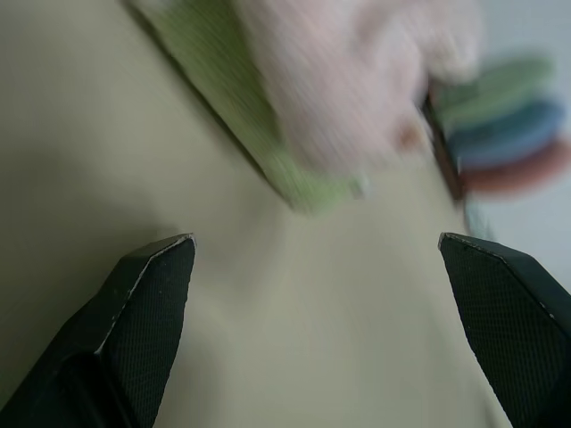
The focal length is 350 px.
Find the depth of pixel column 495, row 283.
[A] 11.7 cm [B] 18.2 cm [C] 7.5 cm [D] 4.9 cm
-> [C] 7.5 cm
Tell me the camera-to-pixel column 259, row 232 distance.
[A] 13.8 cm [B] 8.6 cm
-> [A] 13.8 cm
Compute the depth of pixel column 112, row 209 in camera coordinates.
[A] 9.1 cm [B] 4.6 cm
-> [A] 9.1 cm
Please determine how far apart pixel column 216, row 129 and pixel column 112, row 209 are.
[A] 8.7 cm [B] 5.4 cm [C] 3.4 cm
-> [B] 5.4 cm
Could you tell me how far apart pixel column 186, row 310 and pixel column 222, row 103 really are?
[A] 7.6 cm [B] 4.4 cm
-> [A] 7.6 cm
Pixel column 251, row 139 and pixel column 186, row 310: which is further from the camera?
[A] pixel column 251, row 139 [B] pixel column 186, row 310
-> [A] pixel column 251, row 139
